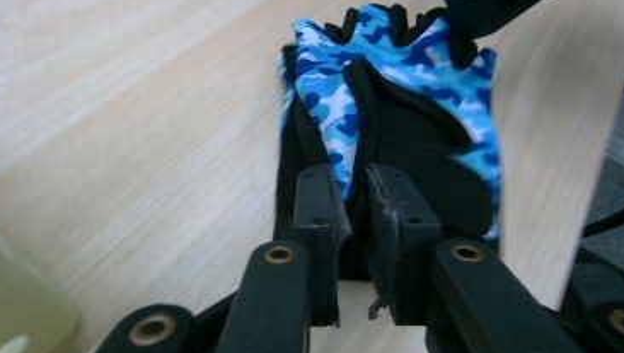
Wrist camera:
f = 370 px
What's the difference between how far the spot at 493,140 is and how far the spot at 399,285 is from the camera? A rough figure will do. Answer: About 66 mm.
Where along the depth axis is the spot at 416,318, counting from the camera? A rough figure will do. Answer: About 74 mm.
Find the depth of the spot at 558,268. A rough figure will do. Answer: About 141 mm.
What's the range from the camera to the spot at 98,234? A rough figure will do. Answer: About 127 mm.
